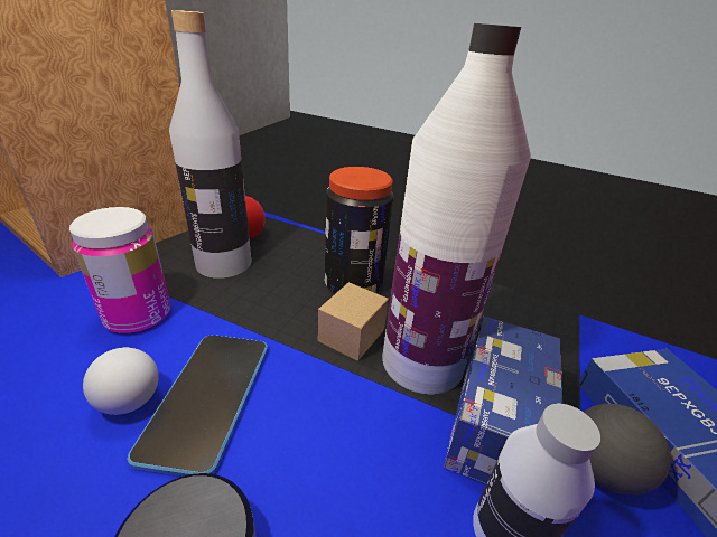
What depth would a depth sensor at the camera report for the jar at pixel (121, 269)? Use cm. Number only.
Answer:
38.4
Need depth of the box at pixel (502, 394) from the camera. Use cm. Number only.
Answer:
31.0
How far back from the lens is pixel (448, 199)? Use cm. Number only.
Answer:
27.9
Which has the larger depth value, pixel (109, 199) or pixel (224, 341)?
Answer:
pixel (109, 199)
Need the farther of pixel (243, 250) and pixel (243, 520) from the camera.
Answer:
pixel (243, 250)
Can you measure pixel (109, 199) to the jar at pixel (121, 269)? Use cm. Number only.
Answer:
18.7
